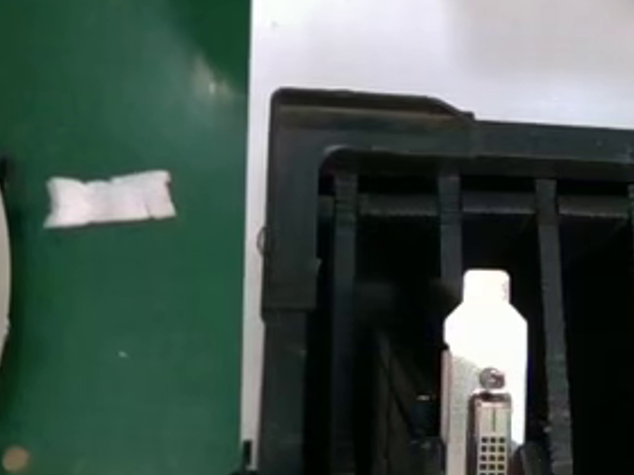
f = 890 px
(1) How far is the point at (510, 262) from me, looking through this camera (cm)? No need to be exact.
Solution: 37cm
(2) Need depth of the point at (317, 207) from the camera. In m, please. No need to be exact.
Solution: 0.31m
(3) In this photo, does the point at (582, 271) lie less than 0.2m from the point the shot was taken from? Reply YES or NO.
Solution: NO
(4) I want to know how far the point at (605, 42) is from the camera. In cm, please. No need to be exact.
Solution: 51cm
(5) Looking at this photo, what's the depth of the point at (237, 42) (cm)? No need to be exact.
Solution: 124cm
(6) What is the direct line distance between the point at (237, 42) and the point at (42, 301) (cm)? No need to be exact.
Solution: 42cm
